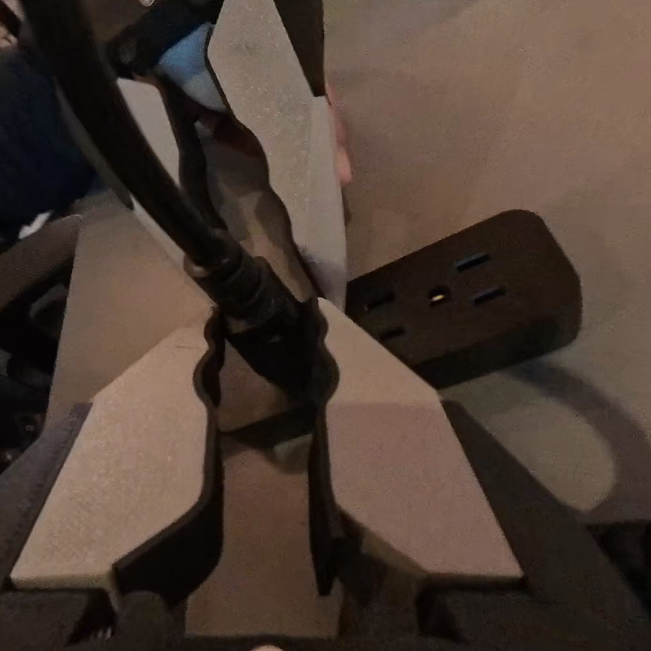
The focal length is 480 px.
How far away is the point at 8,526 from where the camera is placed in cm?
6.2

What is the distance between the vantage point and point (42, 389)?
40.2cm

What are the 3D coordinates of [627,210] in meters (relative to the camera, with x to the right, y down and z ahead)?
(0.090, -0.035, 0.163)

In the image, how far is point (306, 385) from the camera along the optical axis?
0.150 m

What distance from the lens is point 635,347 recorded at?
0.144 m

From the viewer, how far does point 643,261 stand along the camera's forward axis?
154mm

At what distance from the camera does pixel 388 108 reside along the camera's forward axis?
0.232 meters

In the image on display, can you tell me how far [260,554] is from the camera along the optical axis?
155 millimetres

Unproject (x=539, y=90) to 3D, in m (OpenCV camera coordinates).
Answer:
(0.078, -0.089, 0.200)

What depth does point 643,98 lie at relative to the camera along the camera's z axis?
0.180 m

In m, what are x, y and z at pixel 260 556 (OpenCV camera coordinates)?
(-0.024, 0.078, 0.155)

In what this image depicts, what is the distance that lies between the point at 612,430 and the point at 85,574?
0.431 feet

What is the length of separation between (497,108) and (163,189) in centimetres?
16.0

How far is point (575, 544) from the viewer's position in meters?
0.072
